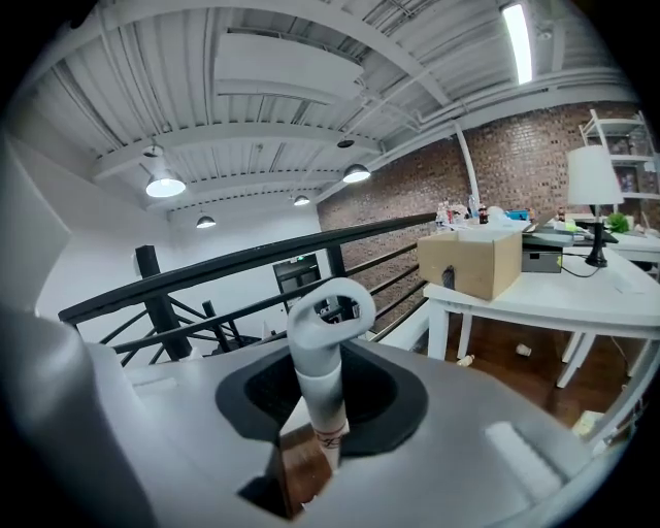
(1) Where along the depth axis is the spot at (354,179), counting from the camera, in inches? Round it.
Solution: approximately 110 in
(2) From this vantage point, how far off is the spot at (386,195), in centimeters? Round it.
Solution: approximately 365 cm
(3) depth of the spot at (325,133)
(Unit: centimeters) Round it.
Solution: approximately 243 cm
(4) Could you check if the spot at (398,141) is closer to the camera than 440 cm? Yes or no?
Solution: yes
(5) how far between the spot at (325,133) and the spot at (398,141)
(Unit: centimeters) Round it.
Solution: approximately 180 cm
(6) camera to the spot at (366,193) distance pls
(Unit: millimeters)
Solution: approximately 4174 mm
